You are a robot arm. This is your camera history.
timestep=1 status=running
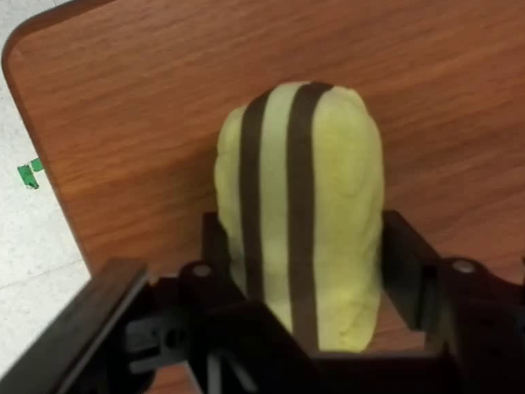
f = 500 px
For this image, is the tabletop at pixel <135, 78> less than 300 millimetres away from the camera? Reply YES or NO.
YES
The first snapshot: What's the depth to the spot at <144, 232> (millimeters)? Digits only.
194
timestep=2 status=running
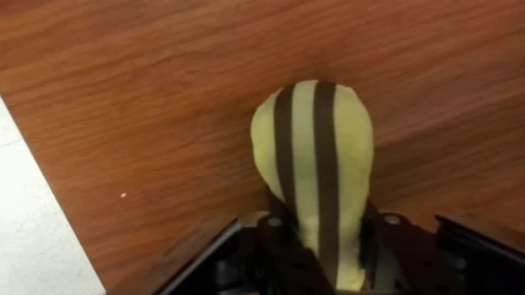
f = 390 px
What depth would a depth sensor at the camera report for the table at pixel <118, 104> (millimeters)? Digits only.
181
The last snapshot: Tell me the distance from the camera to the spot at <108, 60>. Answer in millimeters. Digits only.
174
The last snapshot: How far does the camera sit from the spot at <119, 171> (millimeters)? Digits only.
193
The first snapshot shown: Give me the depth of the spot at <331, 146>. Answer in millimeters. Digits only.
146
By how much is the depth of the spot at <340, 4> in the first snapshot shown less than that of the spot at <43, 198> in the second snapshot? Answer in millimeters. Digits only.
868
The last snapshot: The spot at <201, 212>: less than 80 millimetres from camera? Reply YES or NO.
NO
